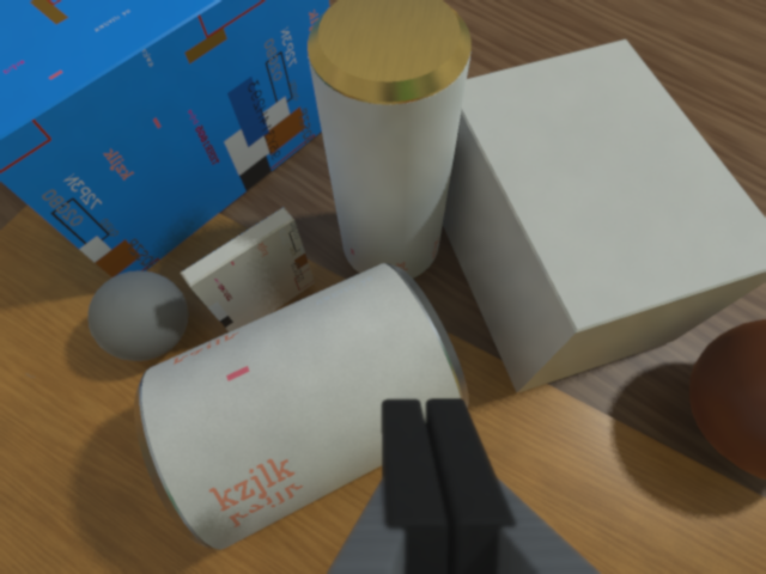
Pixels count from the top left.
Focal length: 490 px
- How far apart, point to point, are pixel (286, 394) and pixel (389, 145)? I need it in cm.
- 9.0 centimeters
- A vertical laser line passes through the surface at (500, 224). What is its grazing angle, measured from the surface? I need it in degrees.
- 0°
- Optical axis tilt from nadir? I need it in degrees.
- 25°
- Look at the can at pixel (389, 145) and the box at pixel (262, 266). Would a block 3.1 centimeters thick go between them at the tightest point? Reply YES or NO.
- NO
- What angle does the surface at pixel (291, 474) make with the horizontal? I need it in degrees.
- 51°
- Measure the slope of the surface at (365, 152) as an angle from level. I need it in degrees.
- 90°
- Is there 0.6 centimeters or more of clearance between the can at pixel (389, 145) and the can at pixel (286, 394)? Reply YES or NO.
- YES
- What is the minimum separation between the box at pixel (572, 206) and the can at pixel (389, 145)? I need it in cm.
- 0.5 centimeters
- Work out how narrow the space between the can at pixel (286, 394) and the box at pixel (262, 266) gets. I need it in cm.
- 1.7 centimeters
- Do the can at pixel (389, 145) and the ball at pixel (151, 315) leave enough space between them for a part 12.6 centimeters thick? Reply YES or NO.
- NO
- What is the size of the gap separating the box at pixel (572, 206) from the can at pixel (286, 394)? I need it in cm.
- 3.3 centimeters
